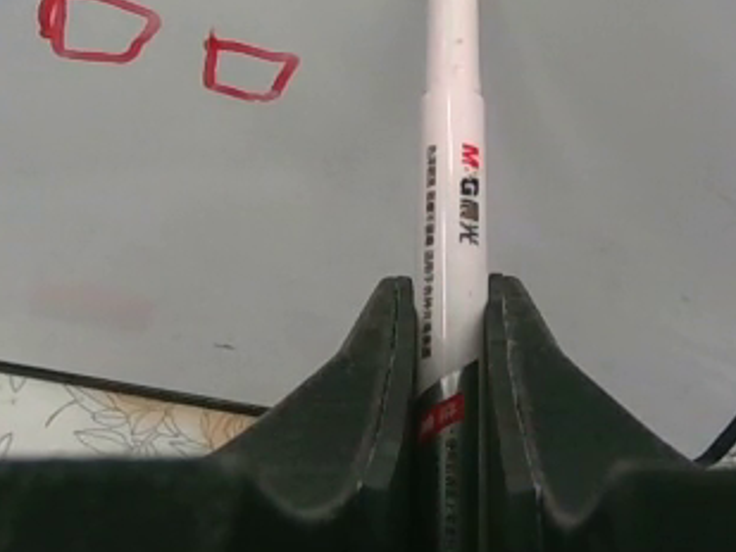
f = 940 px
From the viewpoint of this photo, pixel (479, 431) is 93 millimeters away.
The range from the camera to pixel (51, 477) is 34 millimeters.
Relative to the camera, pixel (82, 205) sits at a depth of 243 millimeters.
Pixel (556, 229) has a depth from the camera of 222 millimeters.
